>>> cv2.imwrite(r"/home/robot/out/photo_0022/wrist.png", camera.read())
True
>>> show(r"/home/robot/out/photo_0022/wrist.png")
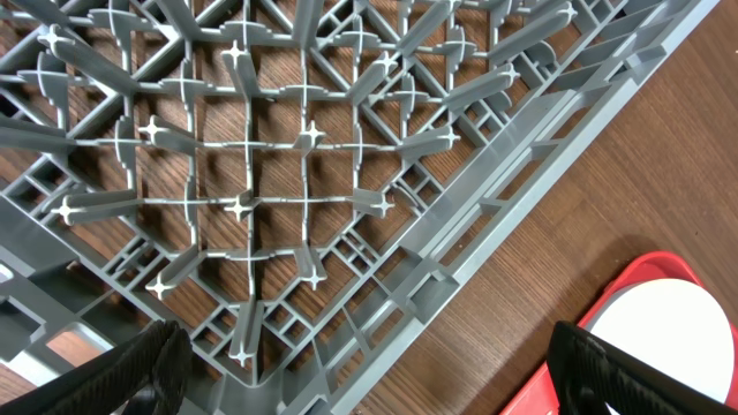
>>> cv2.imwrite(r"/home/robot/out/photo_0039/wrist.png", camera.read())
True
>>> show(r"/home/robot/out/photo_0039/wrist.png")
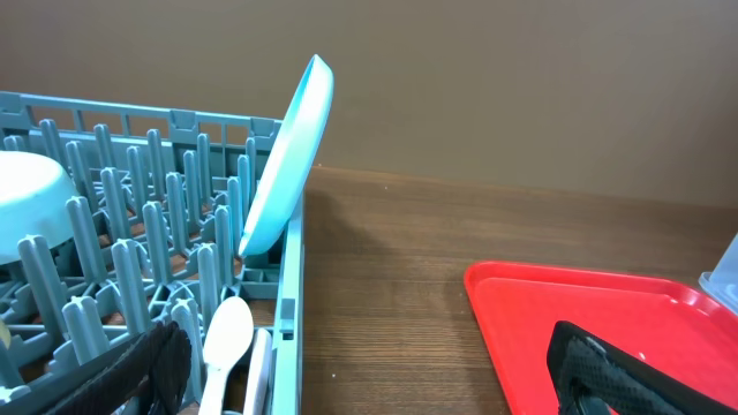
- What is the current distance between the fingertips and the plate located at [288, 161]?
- 185 millimeters.
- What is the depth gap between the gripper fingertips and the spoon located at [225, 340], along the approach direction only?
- 110 millimeters.
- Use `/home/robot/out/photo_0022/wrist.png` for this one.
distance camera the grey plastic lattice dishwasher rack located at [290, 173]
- 278 millimeters.
